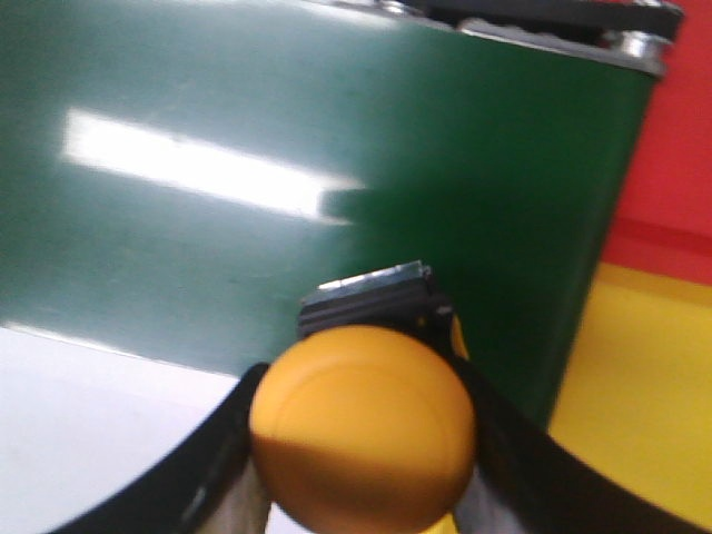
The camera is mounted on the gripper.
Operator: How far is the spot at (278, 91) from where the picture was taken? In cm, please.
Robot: It's roughly 21 cm from the lens.
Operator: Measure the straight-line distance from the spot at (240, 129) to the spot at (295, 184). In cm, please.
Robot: It comes to 3 cm.
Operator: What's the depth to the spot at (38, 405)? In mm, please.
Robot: Looks like 299 mm.
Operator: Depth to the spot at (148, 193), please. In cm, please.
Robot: Estimated at 21 cm.
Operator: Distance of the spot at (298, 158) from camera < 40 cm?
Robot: yep
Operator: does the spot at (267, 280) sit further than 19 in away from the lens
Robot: nope
